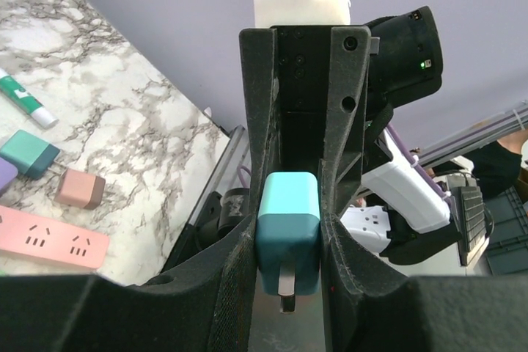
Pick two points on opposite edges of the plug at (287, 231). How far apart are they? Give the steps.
Real size ≈ 6.3 cm
Edge pixels: (287, 171), (287, 309)
Size in the image = 309 − 171 = 138 px
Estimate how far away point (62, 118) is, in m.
0.440
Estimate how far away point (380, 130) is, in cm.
30.2
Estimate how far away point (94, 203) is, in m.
0.408
